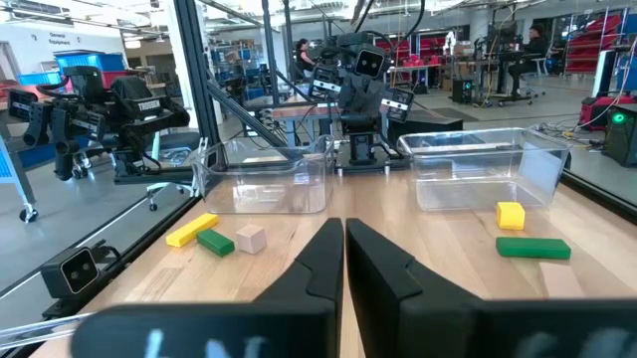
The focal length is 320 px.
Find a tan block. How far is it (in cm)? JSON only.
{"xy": [250, 237], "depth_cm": 44.6}
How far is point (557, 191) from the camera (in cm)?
55.8
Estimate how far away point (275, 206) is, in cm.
56.8
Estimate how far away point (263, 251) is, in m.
0.46
